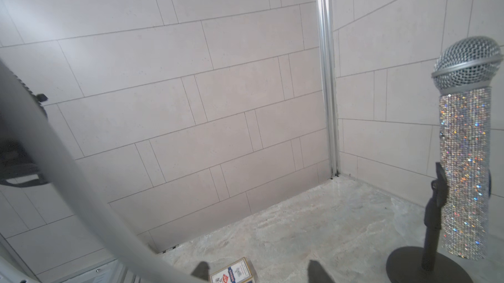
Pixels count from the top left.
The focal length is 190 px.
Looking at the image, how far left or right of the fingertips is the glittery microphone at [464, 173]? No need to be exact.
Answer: Right by 9 in.
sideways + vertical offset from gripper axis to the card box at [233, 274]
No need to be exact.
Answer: Left by 2 in; down by 12 in.
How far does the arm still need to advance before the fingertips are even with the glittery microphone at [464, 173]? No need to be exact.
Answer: 5 in.
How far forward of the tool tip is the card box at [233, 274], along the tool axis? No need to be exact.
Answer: 8 in.
